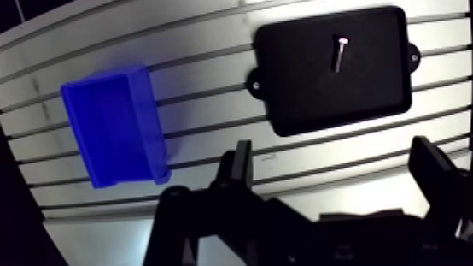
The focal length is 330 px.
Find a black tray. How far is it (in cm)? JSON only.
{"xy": [318, 98], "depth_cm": 43.9}
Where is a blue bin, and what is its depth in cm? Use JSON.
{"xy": [108, 100], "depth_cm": 42.9}
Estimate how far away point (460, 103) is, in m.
0.461
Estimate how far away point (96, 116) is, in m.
0.422
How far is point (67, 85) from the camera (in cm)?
34.7
